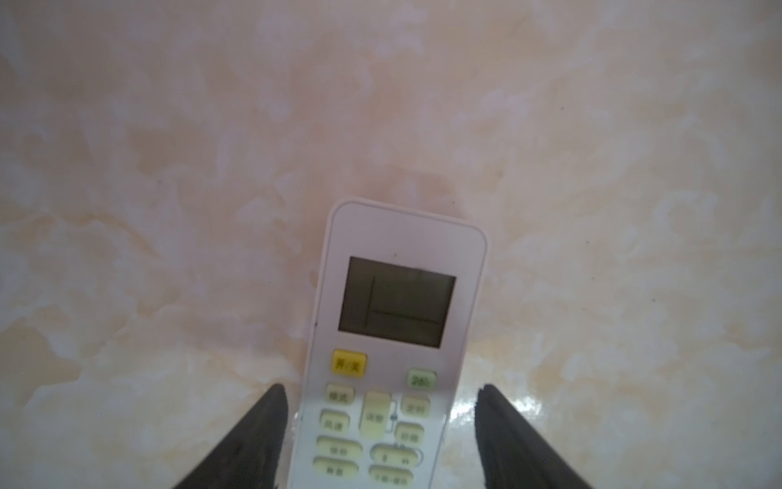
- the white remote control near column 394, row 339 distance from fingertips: 2.1 cm
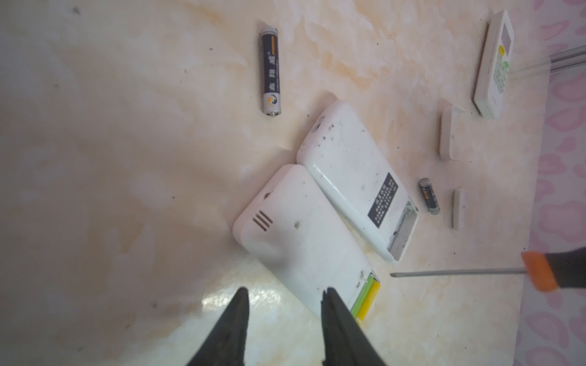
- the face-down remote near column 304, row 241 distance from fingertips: 3.1 cm
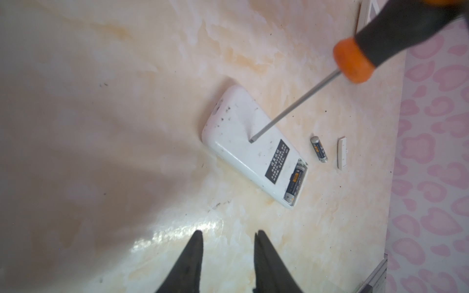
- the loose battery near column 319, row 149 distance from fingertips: 18.4 cm
